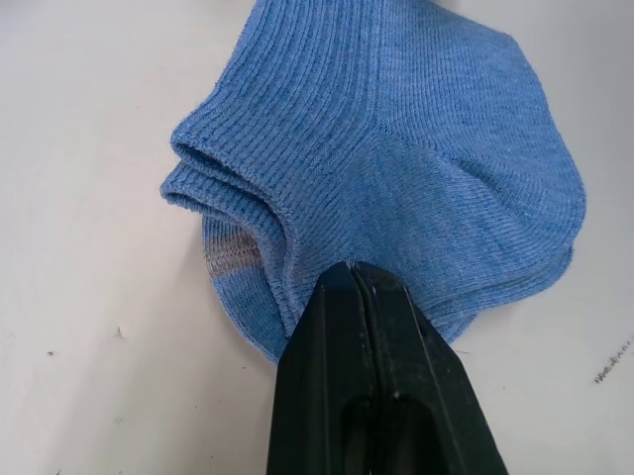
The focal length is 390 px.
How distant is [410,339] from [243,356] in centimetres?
5.7

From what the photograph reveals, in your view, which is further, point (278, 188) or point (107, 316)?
point (107, 316)

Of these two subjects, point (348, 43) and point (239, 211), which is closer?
point (239, 211)

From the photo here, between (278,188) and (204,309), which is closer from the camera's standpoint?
(278,188)

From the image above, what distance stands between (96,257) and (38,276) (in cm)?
1.8

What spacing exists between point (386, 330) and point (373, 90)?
0.07 m

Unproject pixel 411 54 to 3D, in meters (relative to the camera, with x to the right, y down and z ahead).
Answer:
(0.029, -0.056, 0.120)

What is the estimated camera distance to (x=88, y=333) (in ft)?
0.36

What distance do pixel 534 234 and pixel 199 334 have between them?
92mm

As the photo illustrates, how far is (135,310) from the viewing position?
4.42 inches

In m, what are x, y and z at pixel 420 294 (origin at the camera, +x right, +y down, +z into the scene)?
(0.024, 0.014, 0.092)

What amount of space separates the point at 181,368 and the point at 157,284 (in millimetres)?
26

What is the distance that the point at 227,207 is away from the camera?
0.07m

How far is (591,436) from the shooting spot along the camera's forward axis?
0.10 meters

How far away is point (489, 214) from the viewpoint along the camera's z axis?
0.320 feet

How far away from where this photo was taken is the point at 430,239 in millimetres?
97

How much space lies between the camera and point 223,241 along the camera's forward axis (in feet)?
0.30

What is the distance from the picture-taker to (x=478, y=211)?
3.85 inches

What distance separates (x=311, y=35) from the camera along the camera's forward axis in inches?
4.03

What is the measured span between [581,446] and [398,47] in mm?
122

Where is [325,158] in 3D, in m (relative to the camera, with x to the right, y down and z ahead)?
(0.002, -0.019, 0.096)
